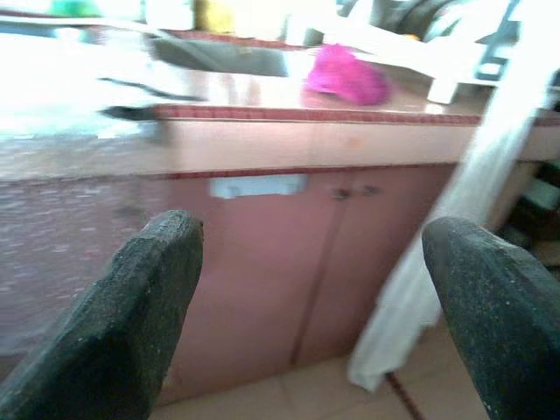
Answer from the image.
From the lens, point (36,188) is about 347 millimetres away.
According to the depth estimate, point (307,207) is 632 millimetres from the camera.
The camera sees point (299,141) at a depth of 477 millimetres.
